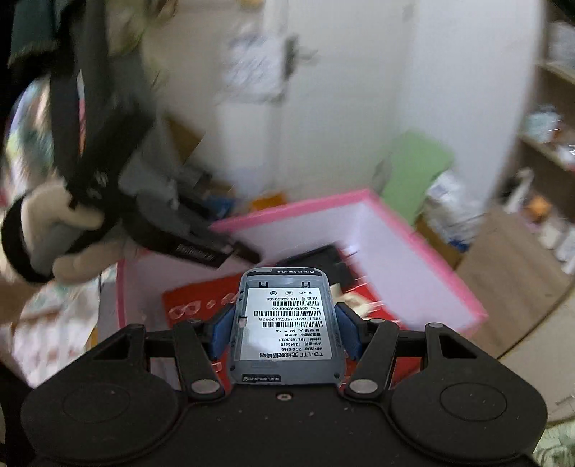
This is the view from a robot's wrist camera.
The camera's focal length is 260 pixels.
**Question:** Find the depth of the point at (148, 190).
[A] 20.6 cm [B] 10.5 cm
**Answer:** [A] 20.6 cm

**Question:** camera to the point at (199, 123) distance pls
[A] 211.3 cm [B] 149.6 cm [C] 74.9 cm [D] 105.8 cm
**Answer:** [D] 105.8 cm

**Question:** How much farther than the point at (378, 236) is the point at (167, 121) from the camera?
[A] 219.8 cm [B] 58.6 cm [C] 113.5 cm
**Answer:** [B] 58.6 cm

**Question:** Which sits in front relative to the camera, the point at (436, 313) or the point at (132, 147)?
[A] the point at (436, 313) [B] the point at (132, 147)
**Answer:** [B] the point at (132, 147)

**Question:** What's the range from the camera to the point at (262, 91)?
[A] 106.3 cm [B] 50.6 cm
**Answer:** [A] 106.3 cm

**Question:** What is the distance between the point at (199, 123) and the point at (262, 91), measured point to point?
[A] 32.2 cm [B] 20.4 cm [C] 50.8 cm [D] 80.1 cm
**Answer:** [A] 32.2 cm

